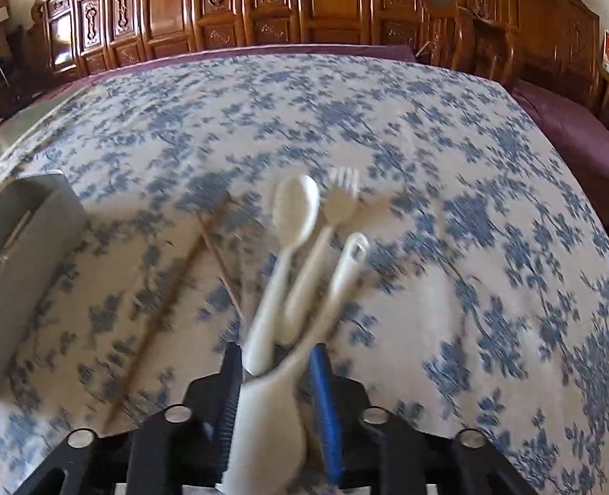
[request] What is the distance between the camera and the large white spoon at (272, 435)?
a) 58.2 cm b) 123.4 cm c) 12.9 cm d) 27.4 cm
[reply] c)
[request] What is the distance between the camera and the white fork at (341, 197)?
a) 24.7 cm b) 34.8 cm
[reply] a)
[request] What is the distance between the camera and the small white spoon at (354, 250)?
a) 11.4 cm b) 21.3 cm
[reply] b)
[request] What is the distance between the camera and the tray at (14, 256)?
a) 17.1 cm b) 8.7 cm
[reply] a)
[request] What is the distance between the camera and the surface at (275, 241)?
a) 23.3 cm b) 39.2 cm c) 13.8 cm
[reply] a)
